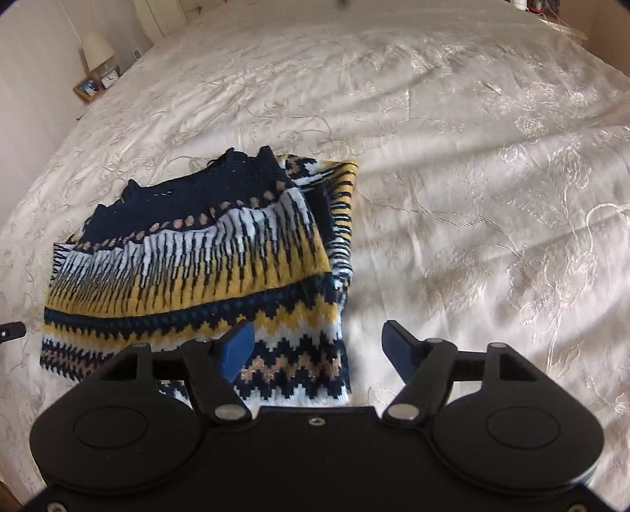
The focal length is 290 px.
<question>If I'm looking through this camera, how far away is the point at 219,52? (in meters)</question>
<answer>0.696 meters</answer>
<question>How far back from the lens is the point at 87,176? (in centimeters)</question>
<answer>46.5 centimeters</answer>
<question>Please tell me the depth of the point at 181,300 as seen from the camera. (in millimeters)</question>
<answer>242 millimeters</answer>
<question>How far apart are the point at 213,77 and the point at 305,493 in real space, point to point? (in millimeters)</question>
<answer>747 millimeters</answer>
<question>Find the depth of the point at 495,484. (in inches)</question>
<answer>1.3 inches</answer>
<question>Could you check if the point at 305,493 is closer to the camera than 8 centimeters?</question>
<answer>Yes</answer>
